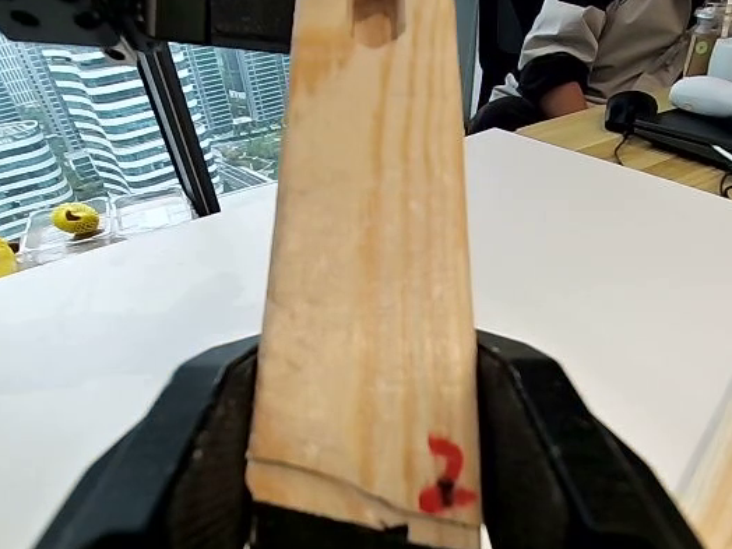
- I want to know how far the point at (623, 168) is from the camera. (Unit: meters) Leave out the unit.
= 0.466
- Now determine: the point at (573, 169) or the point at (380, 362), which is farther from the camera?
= point at (573, 169)
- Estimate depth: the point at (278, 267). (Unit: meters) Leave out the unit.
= 0.083
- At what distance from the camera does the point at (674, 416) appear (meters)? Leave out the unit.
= 0.215
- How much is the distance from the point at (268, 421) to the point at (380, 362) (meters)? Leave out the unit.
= 0.022
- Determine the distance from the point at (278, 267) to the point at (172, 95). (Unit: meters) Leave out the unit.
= 1.312
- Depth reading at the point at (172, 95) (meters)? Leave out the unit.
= 1.197
